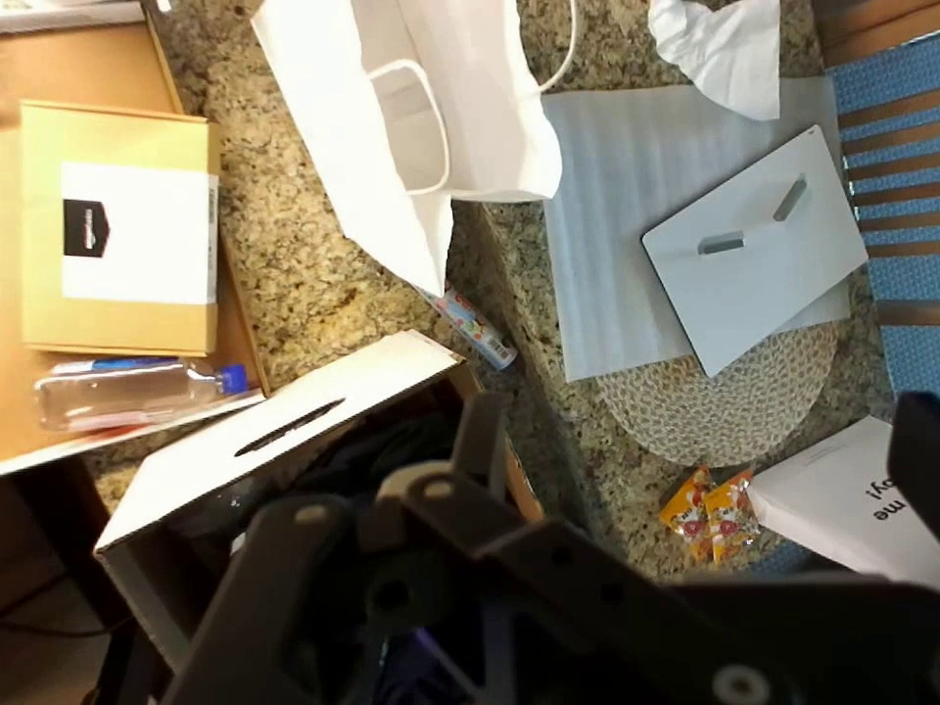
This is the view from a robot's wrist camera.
The longest side of the yellow carton at (119, 146) is approximately 23.6 cm.
Of the tube at (473, 329) and the yellow carton at (119, 146), the camera is farther from the tube.
